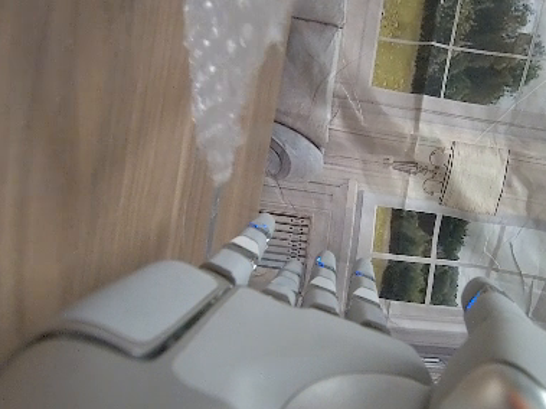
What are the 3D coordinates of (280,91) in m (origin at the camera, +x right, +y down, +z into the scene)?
(0.019, -0.180, 0.585)

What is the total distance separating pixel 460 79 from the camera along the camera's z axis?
0.515 meters

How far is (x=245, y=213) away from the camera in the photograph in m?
0.461

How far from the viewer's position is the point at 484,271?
0.560 m

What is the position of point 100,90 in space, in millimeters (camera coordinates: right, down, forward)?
(-65, -40, 147)

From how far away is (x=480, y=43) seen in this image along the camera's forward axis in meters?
0.498

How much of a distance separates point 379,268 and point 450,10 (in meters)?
0.423

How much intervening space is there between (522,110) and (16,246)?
0.651 meters

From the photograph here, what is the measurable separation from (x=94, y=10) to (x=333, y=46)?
0.495 m

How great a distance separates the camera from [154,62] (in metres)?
0.181

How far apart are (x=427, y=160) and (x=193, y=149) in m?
0.447

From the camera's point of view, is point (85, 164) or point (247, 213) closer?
point (85, 164)

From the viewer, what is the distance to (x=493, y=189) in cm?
52.6

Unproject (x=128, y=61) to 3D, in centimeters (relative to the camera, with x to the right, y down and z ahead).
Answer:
(-6.0, -5.7, 16.1)

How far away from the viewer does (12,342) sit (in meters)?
0.123

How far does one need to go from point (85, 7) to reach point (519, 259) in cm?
69.4

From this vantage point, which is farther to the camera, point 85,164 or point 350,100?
point 350,100

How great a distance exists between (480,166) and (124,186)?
568 mm

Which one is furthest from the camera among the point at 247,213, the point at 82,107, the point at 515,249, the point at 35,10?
the point at 515,249

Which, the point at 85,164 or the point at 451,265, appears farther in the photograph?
the point at 451,265

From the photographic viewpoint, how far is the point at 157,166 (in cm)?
20.2

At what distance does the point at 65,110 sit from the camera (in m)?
0.132

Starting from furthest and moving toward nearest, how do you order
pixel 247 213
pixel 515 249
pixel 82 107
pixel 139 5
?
1. pixel 515 249
2. pixel 247 213
3. pixel 139 5
4. pixel 82 107
